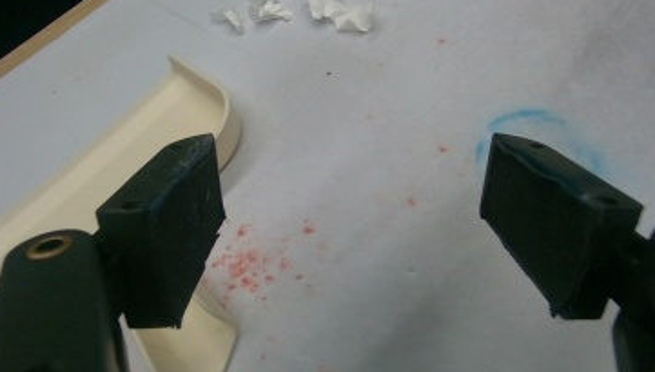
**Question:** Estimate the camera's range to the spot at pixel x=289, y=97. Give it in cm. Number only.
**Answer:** 22.3

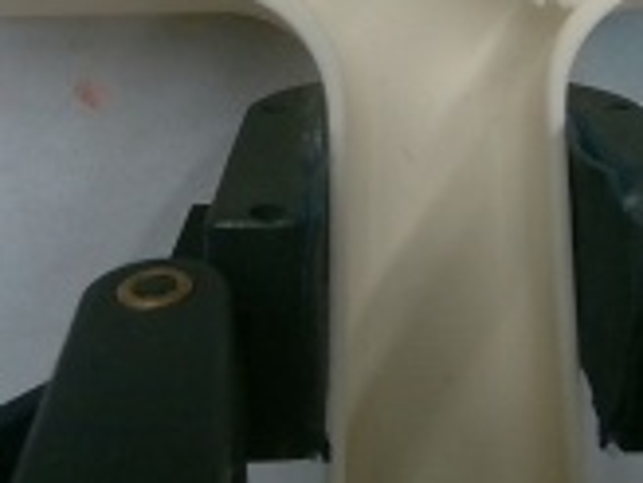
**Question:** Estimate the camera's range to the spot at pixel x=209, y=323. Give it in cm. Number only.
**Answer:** 6.8

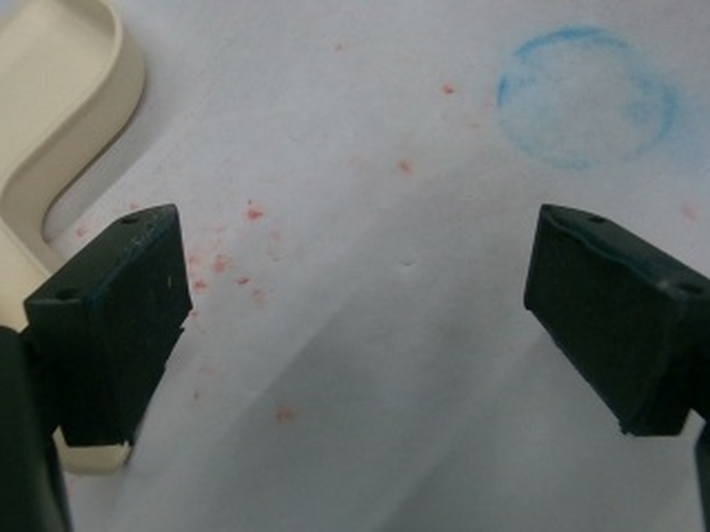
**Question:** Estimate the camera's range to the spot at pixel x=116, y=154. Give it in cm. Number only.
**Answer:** 16.1

